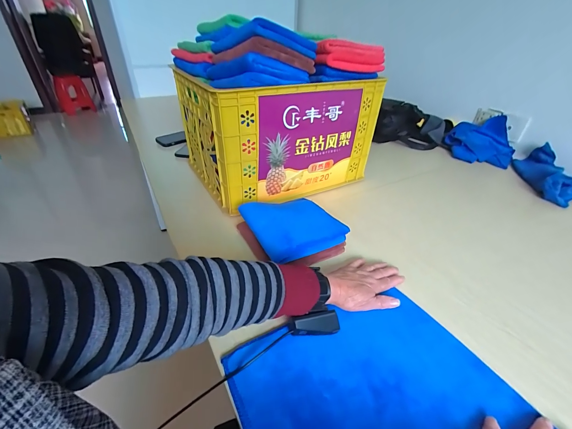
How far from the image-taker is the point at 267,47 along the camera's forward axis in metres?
0.58

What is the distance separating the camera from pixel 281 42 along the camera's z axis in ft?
2.00

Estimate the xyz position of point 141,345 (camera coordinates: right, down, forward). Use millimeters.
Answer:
(-127, 116, 242)

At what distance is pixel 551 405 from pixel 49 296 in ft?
1.85

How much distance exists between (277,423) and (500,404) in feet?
0.93

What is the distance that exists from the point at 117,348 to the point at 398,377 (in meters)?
0.34

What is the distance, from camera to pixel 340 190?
32.99 inches

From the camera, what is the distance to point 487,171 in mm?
1019

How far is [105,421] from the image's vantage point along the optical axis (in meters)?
0.22

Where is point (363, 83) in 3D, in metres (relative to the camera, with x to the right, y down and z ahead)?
(0.202, -0.340, 0.715)

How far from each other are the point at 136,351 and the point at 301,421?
20.6 centimetres

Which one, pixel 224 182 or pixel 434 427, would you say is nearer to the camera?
pixel 434 427

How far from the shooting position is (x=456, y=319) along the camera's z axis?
44.6cm

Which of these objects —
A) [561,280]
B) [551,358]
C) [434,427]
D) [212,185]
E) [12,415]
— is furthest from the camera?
[212,185]

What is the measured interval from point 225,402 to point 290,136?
0.65 m

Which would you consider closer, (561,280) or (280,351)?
(280,351)

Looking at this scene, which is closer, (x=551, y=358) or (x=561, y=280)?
(x=551, y=358)

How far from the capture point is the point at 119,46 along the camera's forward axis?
74.73 inches

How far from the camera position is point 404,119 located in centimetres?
134.3

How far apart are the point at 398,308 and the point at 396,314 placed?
0.01 m

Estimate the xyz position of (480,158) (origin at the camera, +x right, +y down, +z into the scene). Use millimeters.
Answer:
(781, -225, 1101)

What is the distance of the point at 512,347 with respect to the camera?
412mm

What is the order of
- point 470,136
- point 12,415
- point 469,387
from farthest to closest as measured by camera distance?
point 470,136 > point 469,387 > point 12,415
